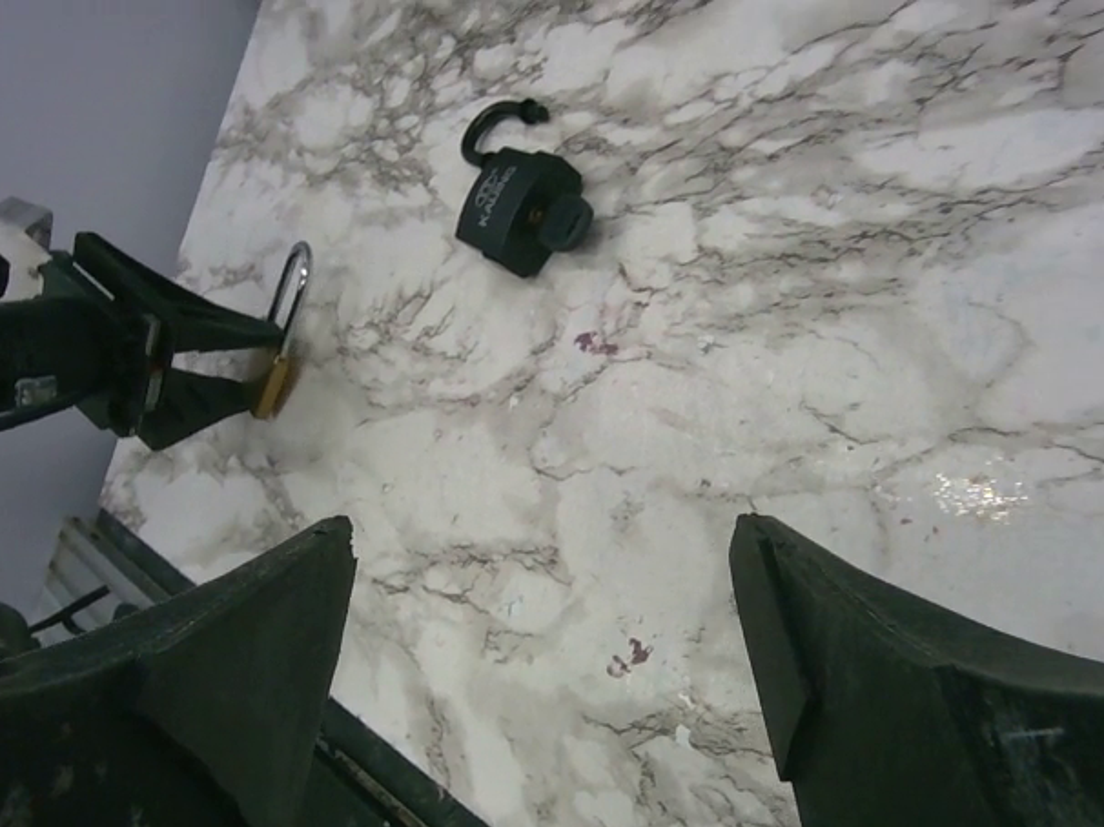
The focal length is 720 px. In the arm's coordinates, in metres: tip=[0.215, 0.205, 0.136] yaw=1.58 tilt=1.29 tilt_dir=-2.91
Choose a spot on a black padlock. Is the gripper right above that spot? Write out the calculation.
Black padlock: at (525, 214)
Going straight down, the gripper lands at: (783, 593)
Error right in the picture ≈ -0.088 m
Error up in the picture ≈ 0.176 m
Picture right, in the arm's axes = (cos(yaw), sin(yaw)) = (cos(1.58), sin(1.58)) = (-0.009, 1.000)
Picture up, in the arm's axes = (-sin(yaw), cos(yaw)) = (-1.000, -0.009)
Move = error right * picture right + error up * picture up = -0.088 * (-0.009, 1.000) + 0.176 * (-1.000, -0.009) = (-0.175, -0.090) m
Target = tip + move = (0.215, 0.205) + (-0.175, -0.090) = (0.040, 0.115) m
Distance to move = sqrt((-0.175)^2 + (-0.090)^2) = 0.197 m
Lined up (within 0.02 m)? 0.197 >= 0.02, so no
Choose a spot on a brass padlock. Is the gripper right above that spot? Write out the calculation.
Brass padlock: at (299, 265)
Going straight down, the gripper lands at: (783, 593)
Error right in the picture ≈ -0.316 m
Error up in the picture ≈ 0.253 m
Picture right, in the arm's axes = (cos(yaw), sin(yaw)) = (cos(1.58), sin(1.58)) = (-0.009, 1.000)
Picture up, in the arm's axes = (-sin(yaw), cos(yaw)) = (-1.000, -0.009)
Move = error right * picture right + error up * picture up = -0.316 * (-0.009, 1.000) + 0.253 * (-1.000, -0.009) = (-0.250, -0.318) m
Target = tip + move = (0.215, 0.205) + (-0.250, -0.318) = (-0.035, -0.113) m
Distance to move = sqrt((-0.250)^2 + (-0.318)^2) = 0.405 m
Lined up (within 0.02 m)? 0.405 >= 0.02, so no
